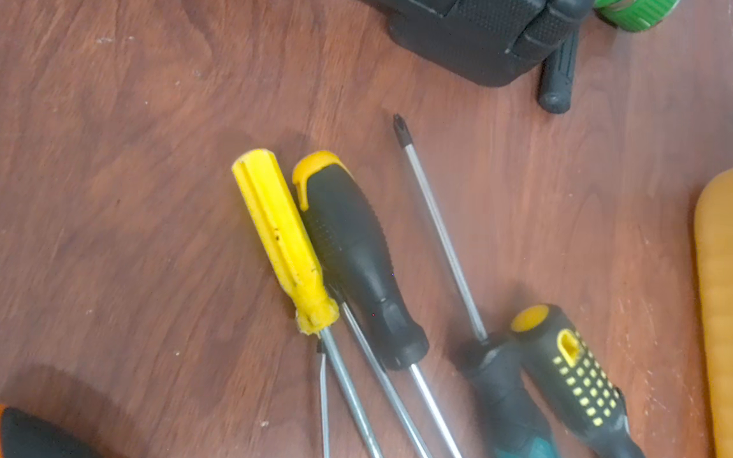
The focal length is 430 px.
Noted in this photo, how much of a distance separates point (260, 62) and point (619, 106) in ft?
0.71

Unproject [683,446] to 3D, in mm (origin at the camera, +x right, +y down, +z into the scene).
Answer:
(178, 115, 236)

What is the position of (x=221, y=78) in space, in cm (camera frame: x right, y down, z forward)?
(-6.1, -5.8, 18.3)

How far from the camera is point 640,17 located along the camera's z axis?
0.860ft

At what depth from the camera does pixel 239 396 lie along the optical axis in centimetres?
15.9

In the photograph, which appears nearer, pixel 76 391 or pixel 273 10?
pixel 76 391

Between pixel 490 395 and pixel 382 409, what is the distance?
1.80 inches

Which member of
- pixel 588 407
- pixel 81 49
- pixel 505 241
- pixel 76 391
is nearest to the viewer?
pixel 76 391

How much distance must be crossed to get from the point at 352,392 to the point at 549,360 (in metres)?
0.09

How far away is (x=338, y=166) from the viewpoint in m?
0.17

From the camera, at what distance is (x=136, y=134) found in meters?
0.17

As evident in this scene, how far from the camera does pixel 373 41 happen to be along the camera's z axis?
215 millimetres

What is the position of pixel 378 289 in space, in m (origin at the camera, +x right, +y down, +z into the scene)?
(0.005, 0.023, 0.166)

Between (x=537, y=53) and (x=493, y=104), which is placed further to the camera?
(x=493, y=104)

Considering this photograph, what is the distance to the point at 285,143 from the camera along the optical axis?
0.19m

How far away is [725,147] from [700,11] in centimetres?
9.8

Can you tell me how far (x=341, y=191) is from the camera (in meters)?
0.17

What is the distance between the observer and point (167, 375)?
15.2 centimetres

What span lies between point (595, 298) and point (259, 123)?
7.62 inches

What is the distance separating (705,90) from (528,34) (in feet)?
0.67

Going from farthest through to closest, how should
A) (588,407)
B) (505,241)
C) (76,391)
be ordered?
(505,241) > (588,407) > (76,391)

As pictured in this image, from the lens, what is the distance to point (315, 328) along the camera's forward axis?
0.16 m

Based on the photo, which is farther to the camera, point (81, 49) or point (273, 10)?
point (273, 10)
